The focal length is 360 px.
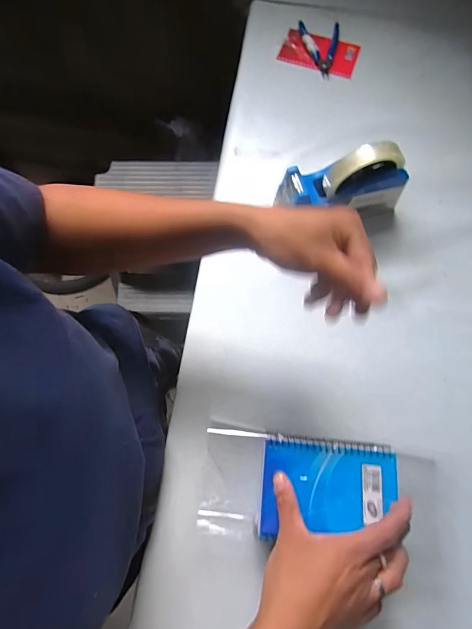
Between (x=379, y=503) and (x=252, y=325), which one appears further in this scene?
(x=252, y=325)

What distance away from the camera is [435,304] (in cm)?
47.5

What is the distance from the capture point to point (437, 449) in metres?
0.435

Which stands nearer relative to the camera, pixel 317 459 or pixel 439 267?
pixel 317 459

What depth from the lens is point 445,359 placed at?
46.4 cm

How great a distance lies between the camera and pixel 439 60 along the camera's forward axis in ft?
1.843

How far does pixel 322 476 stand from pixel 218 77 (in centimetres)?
98.4

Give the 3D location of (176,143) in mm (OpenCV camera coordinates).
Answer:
(-192, -555, 1085)

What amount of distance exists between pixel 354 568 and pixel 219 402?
19.9cm

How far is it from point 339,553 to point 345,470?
78 mm

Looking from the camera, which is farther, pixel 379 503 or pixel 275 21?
pixel 275 21

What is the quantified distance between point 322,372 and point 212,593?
9.77 inches

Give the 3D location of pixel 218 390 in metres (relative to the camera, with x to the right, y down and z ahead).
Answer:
(-0.023, 0.088, 0.451)

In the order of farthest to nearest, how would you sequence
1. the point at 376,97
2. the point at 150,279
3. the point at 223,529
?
the point at 150,279, the point at 376,97, the point at 223,529

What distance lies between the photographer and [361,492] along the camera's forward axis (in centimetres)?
37.4

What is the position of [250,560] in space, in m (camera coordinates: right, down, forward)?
(0.014, 0.245, 0.399)

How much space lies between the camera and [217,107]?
0.985m

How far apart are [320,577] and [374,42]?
75.3 centimetres

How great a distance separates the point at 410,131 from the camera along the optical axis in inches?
21.41

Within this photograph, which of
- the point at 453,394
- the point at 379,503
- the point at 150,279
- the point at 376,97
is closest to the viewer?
the point at 379,503

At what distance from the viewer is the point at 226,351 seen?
462 mm

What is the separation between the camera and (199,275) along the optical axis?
47.3 centimetres

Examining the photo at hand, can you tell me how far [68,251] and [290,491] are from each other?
0.989ft
